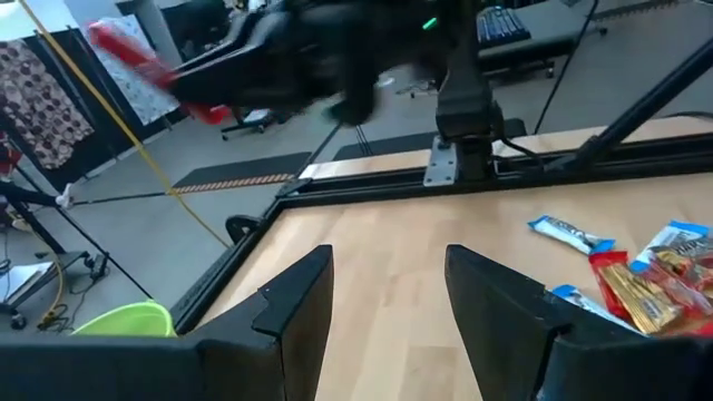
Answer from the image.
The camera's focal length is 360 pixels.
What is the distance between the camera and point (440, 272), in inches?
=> 17.8 inches
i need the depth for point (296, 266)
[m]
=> 0.088 meters
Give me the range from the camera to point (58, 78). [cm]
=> 444.0 centimeters
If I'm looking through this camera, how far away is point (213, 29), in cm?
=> 414.7 centimeters
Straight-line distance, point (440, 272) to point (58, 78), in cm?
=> 577.5 centimeters
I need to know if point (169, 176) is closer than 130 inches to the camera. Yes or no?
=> no
